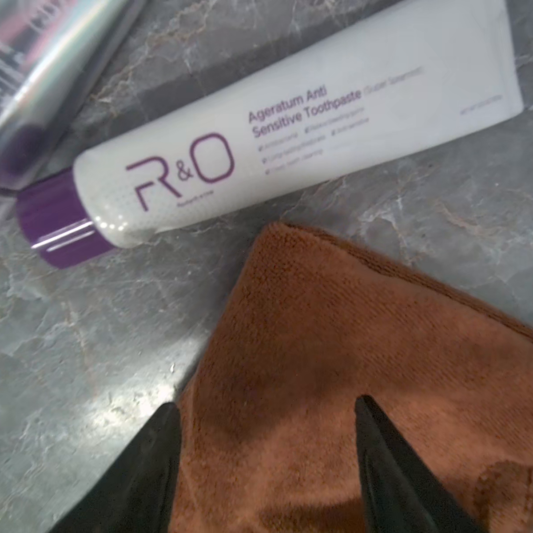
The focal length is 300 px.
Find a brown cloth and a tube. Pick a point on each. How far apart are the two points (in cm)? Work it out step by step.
Brown cloth: at (338, 326), depth: about 11.7 cm
Tube: at (406, 82), depth: about 9.2 cm
Offset across the image: about 7.7 cm
Depth offset = 11.7 - 9.2 = 2.5 cm
Total distance = sqrt(offset across the image^2 + depth offset^2) = sqrt(7.7^2 + 2.5^2) = 8.1 cm
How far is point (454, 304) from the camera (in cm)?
11.8
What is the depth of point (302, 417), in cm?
12.3
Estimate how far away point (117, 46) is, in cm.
10.1
